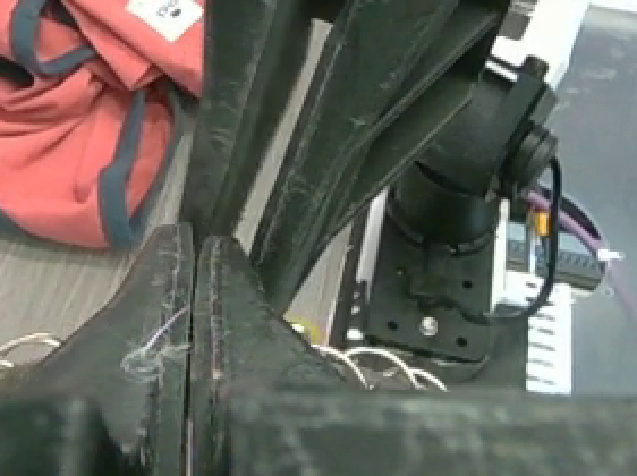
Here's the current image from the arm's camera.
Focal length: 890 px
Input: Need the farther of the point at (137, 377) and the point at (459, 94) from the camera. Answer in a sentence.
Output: Depth comparison of the point at (137, 377) and the point at (459, 94): the farther is the point at (459, 94).
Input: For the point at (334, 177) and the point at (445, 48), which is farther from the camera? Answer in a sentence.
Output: Checking the point at (334, 177) against the point at (445, 48), the farther from the camera turns out to be the point at (445, 48).
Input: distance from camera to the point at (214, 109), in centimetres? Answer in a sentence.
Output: From the viewpoint of this photo, the point at (214, 109) is 14.6 centimetres away.
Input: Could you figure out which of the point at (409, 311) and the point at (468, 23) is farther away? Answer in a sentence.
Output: Seen from the camera, of the point at (409, 311) and the point at (468, 23) the further one is the point at (409, 311).
